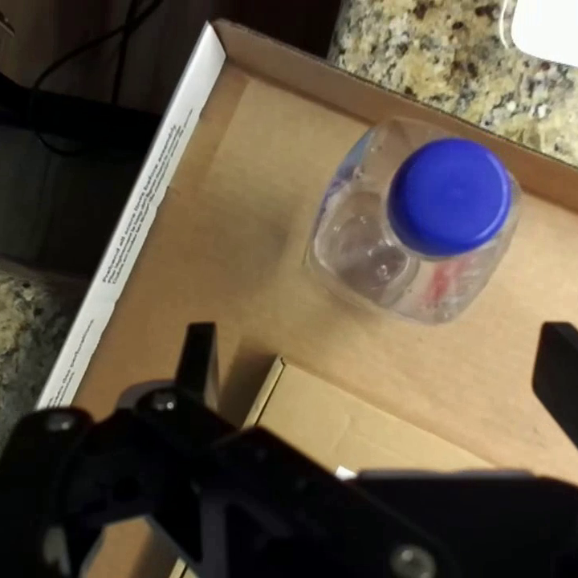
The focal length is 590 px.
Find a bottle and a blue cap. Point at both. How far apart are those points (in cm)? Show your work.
Bottle: at (418, 211), depth ~ 14.9 cm
Blue cap: at (450, 189), depth ~ 14.8 cm
Difference across the image ~ 0.9 cm
Depth difference = 14.9 - 14.8 = 0.1 cm
Total distance = sqrt(difference across the image**2 + depth difference**2) = sqrt(0.9**2 + 0.1**2) = 0.9 cm
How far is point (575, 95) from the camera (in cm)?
32.8
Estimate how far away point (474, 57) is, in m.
0.331
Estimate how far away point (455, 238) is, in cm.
14.9
